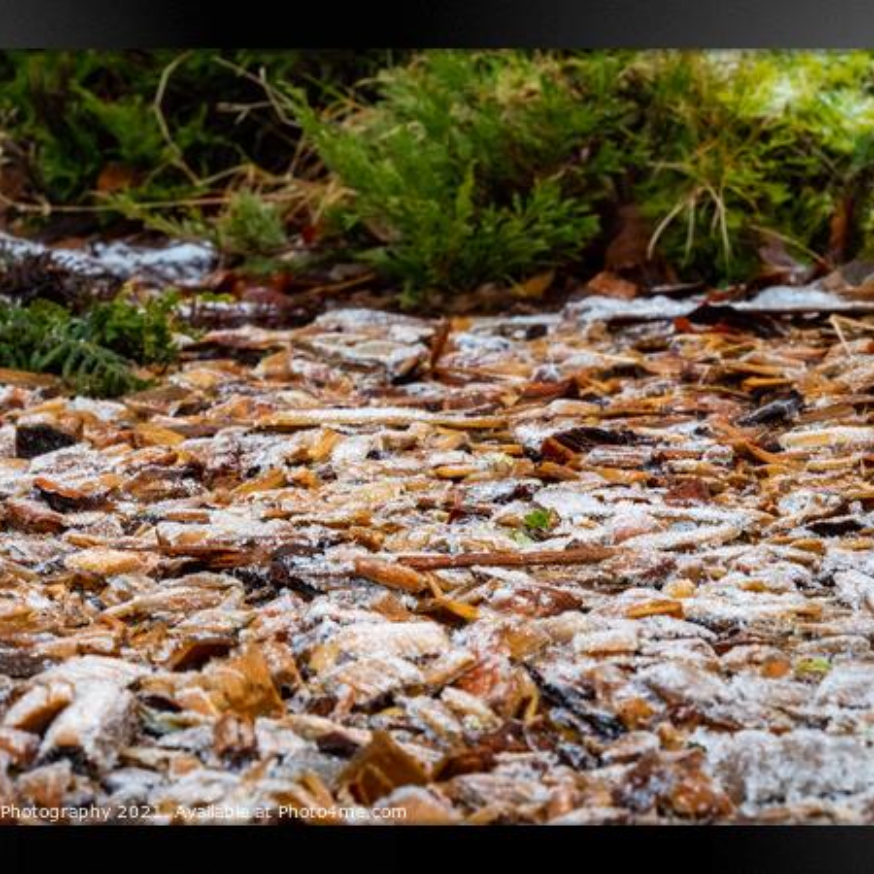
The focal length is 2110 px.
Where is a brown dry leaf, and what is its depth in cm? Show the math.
Pixel: (379, 770)
Endpoints: (336, 783), (416, 760)
Span in pixels = √((416 − 336)² + (783 − 760)²) = 83 px
Physical span ≈ 4.2 cm
Depth = focal length × physical span / span in pixels = 2110 × 4.2 / 83 = 106.8 cm
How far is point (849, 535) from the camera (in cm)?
127.0
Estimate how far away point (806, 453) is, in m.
1.40
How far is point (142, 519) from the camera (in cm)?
131.7
